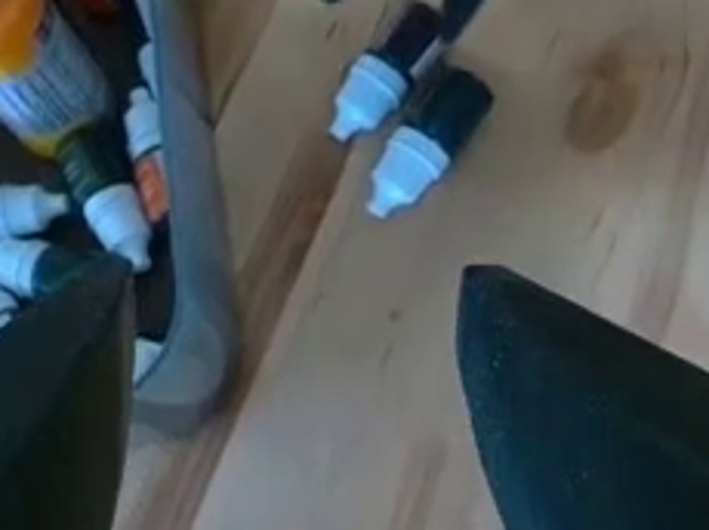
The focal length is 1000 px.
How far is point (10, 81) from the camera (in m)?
0.283
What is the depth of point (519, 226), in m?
0.285
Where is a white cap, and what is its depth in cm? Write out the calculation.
Location: (411, 164)
Edge pixels: (368, 202), (432, 139)
Apparent size = √((432 − 368)² + (202 − 139)²) = 90 px
True size ≈ 2.6 cm
Distance from the camera = focal length × true size / apparent size = 1000 × 2.6 / 90 = 28.9 cm
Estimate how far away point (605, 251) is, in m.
0.276
